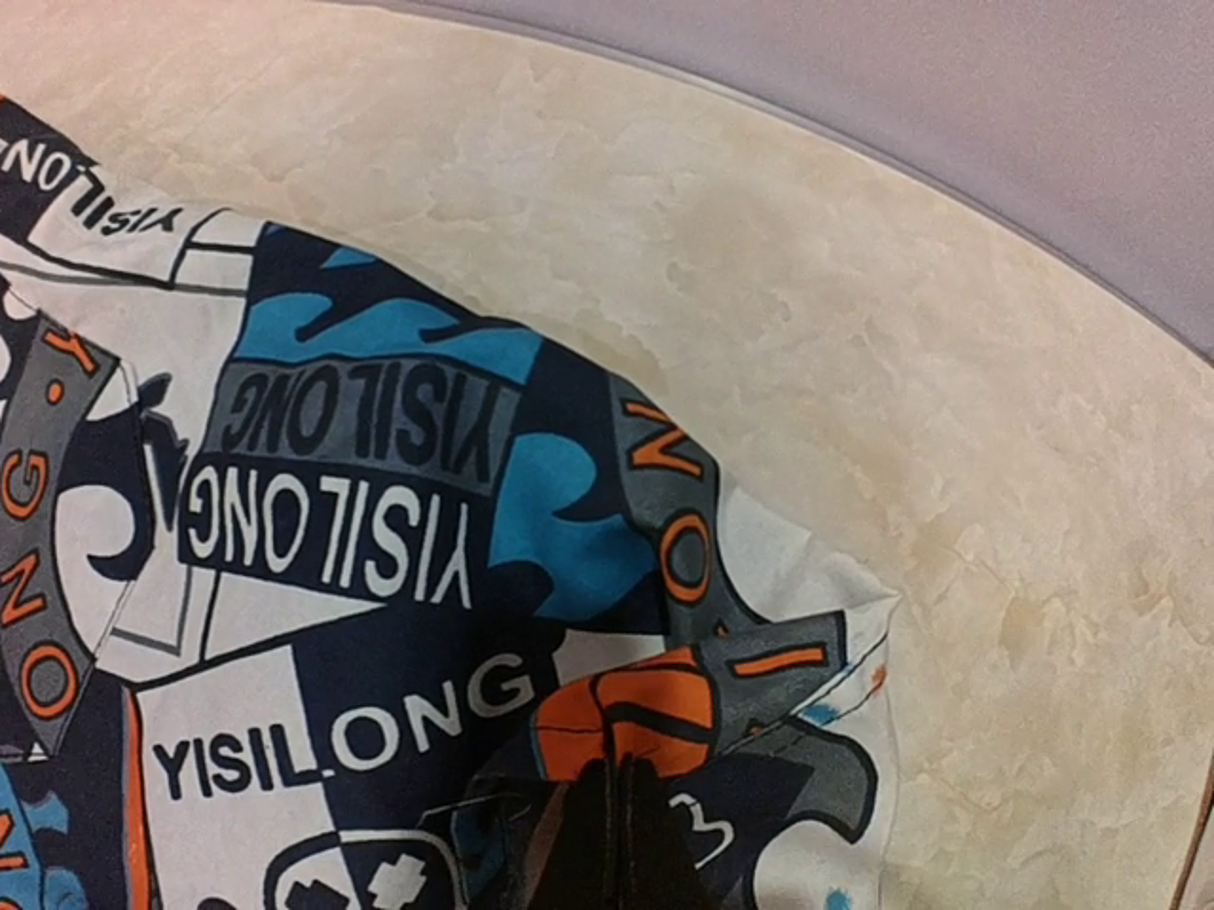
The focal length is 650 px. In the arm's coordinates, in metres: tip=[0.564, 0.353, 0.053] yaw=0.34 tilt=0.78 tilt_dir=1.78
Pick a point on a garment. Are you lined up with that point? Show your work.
Garment: at (368, 569)
Spot straight below the gripper: (594, 756)
Offset right in the picture ~ -0.046 m
Offset up in the picture ~ 0.038 m
Picture right, in the arm's axes = (cos(yaw), sin(yaw)) = (cos(0.34), sin(0.34)) = (0.943, 0.333)
Picture up, in the arm's axes = (-sin(yaw), cos(yaw)) = (-0.333, 0.943)
Move = offset right * picture right + offset up * picture up = -0.046 * (0.943, 0.333) + 0.038 * (-0.333, 0.943) = (-0.056, 0.021) m
New position = tip + move = (0.564, 0.353) + (-0.056, 0.021) = (0.508, 0.374) m
Length of the move = sqrt((-0.056)**2 + 0.021**2) = 0.060 m
Lined up (within 0.02 m)? 0.060 >= 0.02, so no
